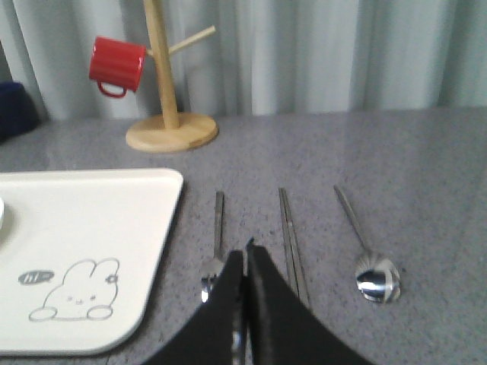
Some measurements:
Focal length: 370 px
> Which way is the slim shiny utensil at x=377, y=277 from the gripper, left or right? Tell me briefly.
That's right.
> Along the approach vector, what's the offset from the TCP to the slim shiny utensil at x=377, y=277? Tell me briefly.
That'd be 170 millimetres.
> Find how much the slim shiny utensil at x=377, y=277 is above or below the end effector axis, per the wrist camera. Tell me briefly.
It's 122 millimetres down.
